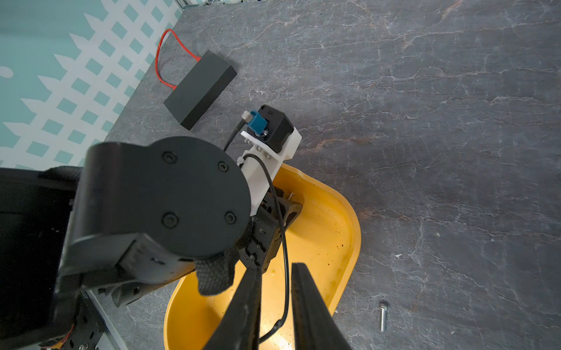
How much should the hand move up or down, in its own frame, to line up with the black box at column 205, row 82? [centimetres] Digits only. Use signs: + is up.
6
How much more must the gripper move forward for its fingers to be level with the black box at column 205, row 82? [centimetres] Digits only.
40
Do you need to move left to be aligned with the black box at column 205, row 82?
yes
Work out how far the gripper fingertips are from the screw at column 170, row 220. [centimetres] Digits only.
6
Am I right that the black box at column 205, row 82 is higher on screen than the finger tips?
yes
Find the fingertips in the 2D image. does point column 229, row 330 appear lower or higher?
lower
